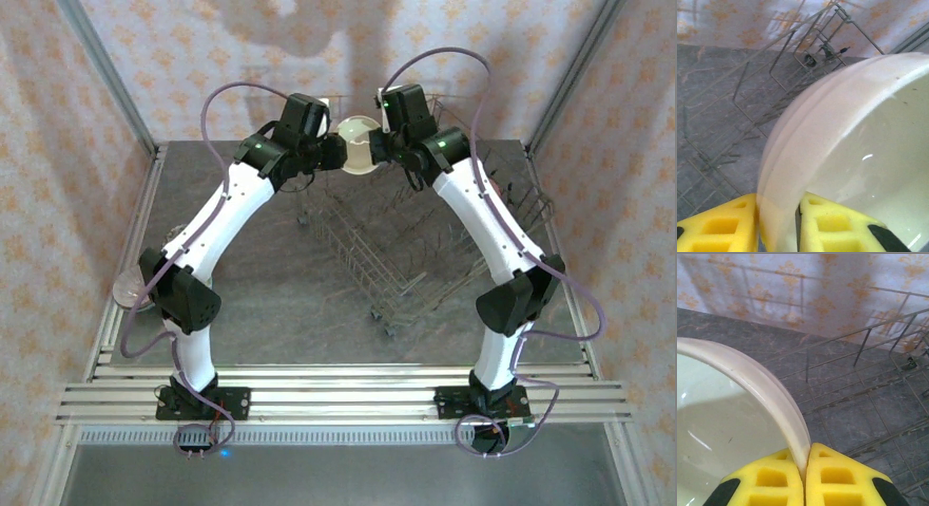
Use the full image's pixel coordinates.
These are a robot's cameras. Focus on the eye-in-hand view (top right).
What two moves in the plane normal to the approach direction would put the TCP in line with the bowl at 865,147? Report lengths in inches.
1.9 inches to the right; 0.4 inches up
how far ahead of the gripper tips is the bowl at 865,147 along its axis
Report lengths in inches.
1.2 inches
